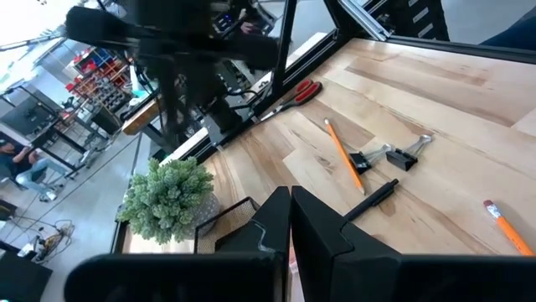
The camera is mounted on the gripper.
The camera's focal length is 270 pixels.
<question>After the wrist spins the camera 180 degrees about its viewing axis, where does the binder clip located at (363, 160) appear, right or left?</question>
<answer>left</answer>
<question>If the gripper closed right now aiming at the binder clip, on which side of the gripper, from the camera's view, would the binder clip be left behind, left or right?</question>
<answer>right</answer>
